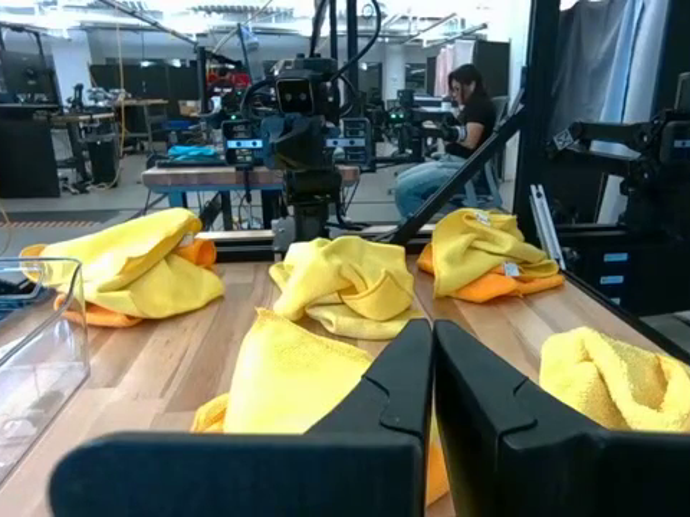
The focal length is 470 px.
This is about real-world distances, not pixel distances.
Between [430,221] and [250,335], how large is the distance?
568mm

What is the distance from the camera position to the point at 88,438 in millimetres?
380

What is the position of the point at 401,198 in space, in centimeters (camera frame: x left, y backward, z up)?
(-36.7, -294.9, 38.0)

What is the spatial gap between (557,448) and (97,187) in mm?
5939

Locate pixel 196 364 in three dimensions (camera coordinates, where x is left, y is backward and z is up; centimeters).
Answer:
(14.7, -48.0, -10.6)

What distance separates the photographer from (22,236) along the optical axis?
387.2 centimetres

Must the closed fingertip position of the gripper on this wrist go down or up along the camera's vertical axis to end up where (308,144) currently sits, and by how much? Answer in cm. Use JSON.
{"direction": "up", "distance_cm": 15.4}

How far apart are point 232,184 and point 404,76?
2784 mm

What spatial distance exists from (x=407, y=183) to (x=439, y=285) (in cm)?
237.6

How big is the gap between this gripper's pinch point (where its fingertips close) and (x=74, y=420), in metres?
0.399

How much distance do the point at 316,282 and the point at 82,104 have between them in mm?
5017

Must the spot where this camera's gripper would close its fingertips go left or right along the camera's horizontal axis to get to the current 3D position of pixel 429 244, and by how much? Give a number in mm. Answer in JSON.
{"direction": "right", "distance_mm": 116}

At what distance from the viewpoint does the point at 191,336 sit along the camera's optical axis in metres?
0.533

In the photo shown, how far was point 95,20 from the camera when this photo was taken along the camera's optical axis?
175.75 inches

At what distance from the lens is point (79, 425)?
0.397m

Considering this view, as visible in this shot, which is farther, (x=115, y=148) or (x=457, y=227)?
(x=115, y=148)

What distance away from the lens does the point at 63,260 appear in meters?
0.442

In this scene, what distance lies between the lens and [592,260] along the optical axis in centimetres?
79.6

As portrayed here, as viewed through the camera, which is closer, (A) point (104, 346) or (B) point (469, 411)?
(B) point (469, 411)

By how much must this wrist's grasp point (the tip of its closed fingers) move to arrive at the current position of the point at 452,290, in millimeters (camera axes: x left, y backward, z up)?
(-117, -481, -21)

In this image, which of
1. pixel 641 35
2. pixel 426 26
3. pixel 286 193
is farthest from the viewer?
pixel 426 26

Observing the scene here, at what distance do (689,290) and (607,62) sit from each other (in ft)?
2.188

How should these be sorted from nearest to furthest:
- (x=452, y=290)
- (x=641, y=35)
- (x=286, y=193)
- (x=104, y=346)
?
(x=104, y=346), (x=452, y=290), (x=286, y=193), (x=641, y=35)

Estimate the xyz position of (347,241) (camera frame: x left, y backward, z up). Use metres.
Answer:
(-0.004, -0.557, 0.020)

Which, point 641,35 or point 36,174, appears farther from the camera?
point 36,174

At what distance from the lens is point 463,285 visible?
1.935 ft

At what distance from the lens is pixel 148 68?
4468 mm
